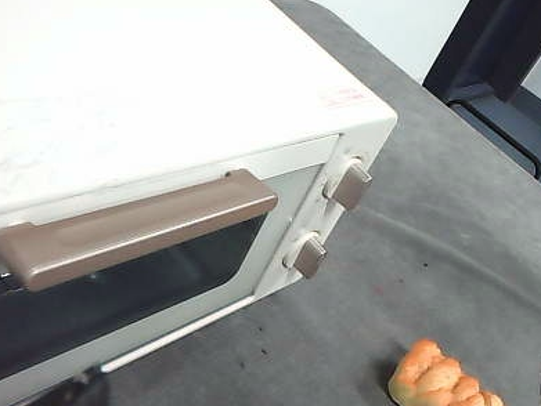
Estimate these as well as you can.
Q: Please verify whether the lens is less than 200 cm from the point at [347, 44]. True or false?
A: True.
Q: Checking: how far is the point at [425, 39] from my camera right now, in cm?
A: Roughly 159.3 cm.
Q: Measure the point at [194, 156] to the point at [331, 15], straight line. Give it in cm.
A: Roughly 90.6 cm.
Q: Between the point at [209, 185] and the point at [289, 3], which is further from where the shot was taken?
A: The point at [289, 3].
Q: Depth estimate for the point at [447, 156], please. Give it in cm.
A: Roughly 88.2 cm.
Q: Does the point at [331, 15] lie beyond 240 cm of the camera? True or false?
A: False.
